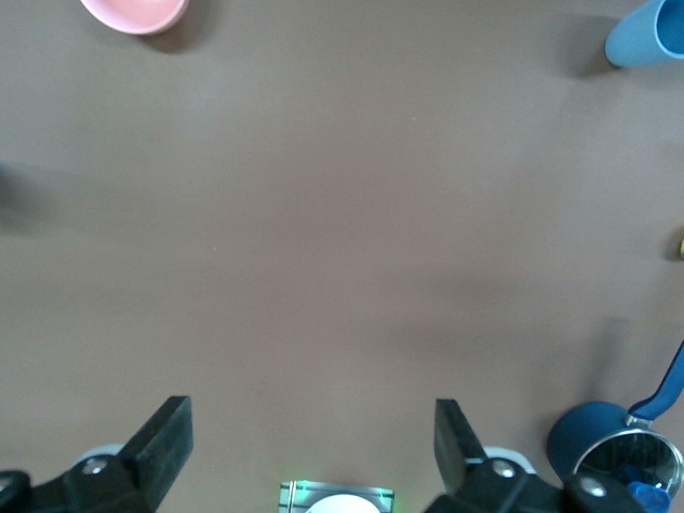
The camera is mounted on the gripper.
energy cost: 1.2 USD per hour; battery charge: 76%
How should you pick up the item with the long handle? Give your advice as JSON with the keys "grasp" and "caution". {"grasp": "Close the fingers firmly around the handle and lift slowly.", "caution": "Keep it level, as there is something blue inside that could fall out."}
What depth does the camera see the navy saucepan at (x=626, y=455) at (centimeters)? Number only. 62.9
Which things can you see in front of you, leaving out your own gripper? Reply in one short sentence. I can see a pink bowl, a light blue cup, a blue pan with a handle, and a bit of something yellow at the right edge.
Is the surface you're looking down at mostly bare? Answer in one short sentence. Yes, most of the surface is empty.
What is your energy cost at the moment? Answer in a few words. 1.2 USD per hour
